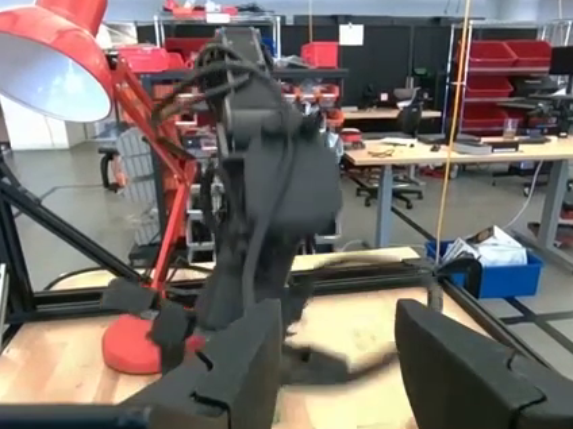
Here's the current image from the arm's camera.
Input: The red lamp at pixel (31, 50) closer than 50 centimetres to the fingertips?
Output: Yes
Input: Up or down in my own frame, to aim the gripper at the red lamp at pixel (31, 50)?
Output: Up
